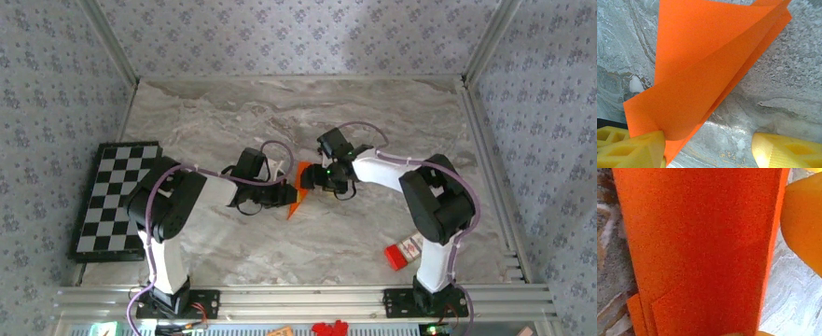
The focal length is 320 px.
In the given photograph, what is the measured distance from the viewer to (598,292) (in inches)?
2.76

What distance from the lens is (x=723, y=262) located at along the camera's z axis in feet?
0.27

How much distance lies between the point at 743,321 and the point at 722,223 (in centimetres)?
2.7

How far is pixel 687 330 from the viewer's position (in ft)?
0.27

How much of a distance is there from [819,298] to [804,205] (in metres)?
0.10

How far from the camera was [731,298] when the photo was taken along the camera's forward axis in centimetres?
8.4

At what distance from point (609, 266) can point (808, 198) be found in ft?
0.15

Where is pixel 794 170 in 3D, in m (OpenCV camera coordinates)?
(0.035, -0.033, 0.127)

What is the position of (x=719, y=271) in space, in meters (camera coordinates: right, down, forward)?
(0.003, 0.005, 0.081)

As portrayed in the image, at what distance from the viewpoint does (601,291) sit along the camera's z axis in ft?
0.23

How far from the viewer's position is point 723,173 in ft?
0.24

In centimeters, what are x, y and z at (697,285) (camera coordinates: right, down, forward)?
(-0.3, 0.8, 8.0)

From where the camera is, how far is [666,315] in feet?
0.25

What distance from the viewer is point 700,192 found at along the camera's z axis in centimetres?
7.4

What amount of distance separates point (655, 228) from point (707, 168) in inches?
0.71

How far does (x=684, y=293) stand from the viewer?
7.9 centimetres
